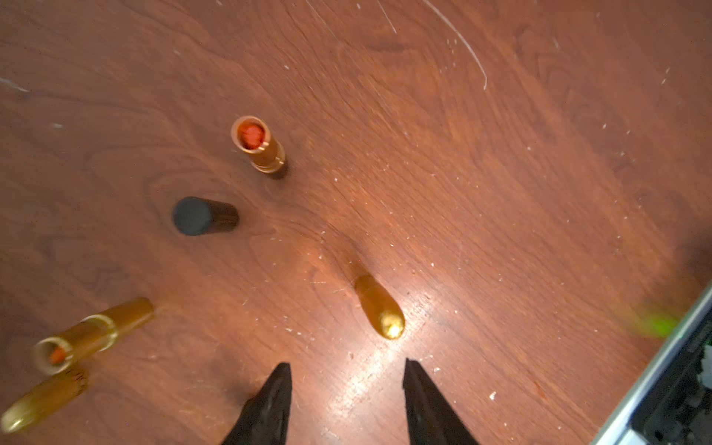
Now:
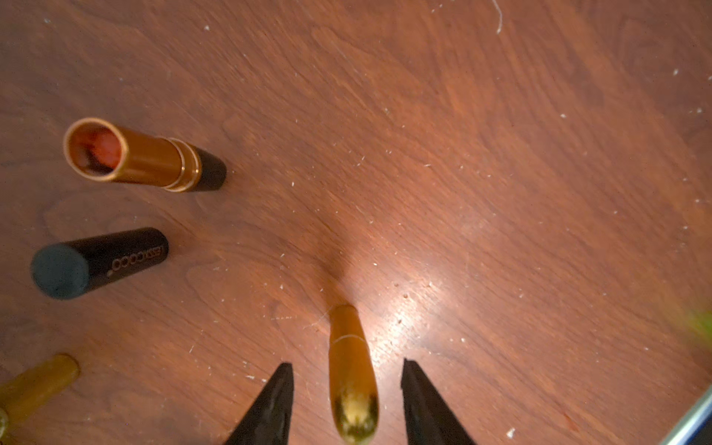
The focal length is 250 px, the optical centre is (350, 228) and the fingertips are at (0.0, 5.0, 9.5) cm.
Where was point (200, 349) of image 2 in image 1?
[252, 303]
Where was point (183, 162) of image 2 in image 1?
[277, 152]
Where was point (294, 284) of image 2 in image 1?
[330, 256]
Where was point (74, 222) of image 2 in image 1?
[170, 193]
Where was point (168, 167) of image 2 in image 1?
[270, 154]
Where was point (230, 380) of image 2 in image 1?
[272, 331]
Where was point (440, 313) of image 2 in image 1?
[439, 288]
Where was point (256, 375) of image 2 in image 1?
[293, 329]
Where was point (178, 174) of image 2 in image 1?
[272, 160]
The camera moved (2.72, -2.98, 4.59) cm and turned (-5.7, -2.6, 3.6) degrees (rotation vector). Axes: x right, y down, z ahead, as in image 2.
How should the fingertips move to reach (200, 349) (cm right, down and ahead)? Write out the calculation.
Same point in image 1: (252, 303)
Lens distortion: small
With the camera's turn undone = (252, 303) rotated by (5.7, 2.6, -3.6) degrees = (271, 281)
Shift in x = 271 - 200 = 71 px
Pixels from centre = 271 - 350 = -79 px
Depth = (focal length * move right - pixels from centre * move ahead) / shift = (250 * 2.72 - (-79) * 4.59) / 71 = (680 - (-362.61)) / 71 = 1042.61 / 71 = 14.7 cm
Right of the camera ≈ -8.9 cm
Down from the camera ≈ 6.6 cm
Offset = (right, down, depth) - fingertips = (-8.9, 6.6, 14.7) - (0.0, 5.0, 9.5) = (-8.9, 1.6, 5.2) cm
Between the fingers? no
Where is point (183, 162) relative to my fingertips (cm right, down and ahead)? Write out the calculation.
Same point in image 1: (277, 152)
Lens distortion: small
With the camera's turn undone = (277, 152) rotated by (5.7, 2.6, -3.6) degrees = (281, 130)
Shift in x = 281 - 183 = 98 px
Pixels from centre = 281 - 350 = -69 px
Depth = (focal length * move right - pixels from centre * move ahead) / shift = (250 * 2.72 - (-69) * 4.59) / 98 = (680 - (-316.71)) / 98 = 996.71 / 98 = 10.2 cm
Right of the camera ≈ -6.8 cm
Down from the camera ≈ -2.5 cm
Offset = (right, down, depth) - fingertips = (-6.8, -2.5, 10.2) - (0.0, 5.0, 9.5) = (-6.8, -7.5, 0.7) cm
Between the fingers? no
